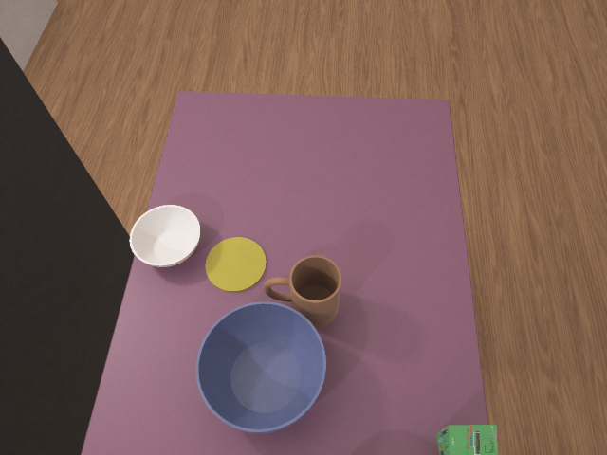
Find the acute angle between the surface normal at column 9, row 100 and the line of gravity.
About 90°
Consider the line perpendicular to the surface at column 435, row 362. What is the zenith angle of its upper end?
About 0°
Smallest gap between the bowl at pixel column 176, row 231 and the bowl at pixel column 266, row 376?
About 12.1 centimetres
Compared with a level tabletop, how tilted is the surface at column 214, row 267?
About 0°
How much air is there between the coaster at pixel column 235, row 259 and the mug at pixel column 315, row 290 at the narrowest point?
About 4.4 centimetres
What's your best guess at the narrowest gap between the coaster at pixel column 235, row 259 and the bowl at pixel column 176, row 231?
About 2.2 centimetres
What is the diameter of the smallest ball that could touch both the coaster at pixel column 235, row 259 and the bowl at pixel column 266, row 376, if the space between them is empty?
About 6.2 centimetres
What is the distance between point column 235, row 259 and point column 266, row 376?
About 18.1 centimetres
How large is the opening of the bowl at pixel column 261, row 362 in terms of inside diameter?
About 15.0 centimetres
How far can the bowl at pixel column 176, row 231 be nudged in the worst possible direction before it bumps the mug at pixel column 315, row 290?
About 12.4 centimetres
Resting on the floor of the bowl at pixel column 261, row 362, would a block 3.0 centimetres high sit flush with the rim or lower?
Yes
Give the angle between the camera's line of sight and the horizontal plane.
About 59°
